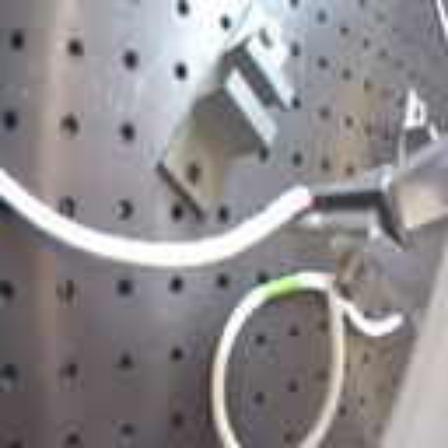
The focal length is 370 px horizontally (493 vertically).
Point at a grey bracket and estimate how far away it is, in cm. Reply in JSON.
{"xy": [229, 120], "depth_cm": 15.6}
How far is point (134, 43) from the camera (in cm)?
14.7
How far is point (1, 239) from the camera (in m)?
0.119
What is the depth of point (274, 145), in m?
0.192
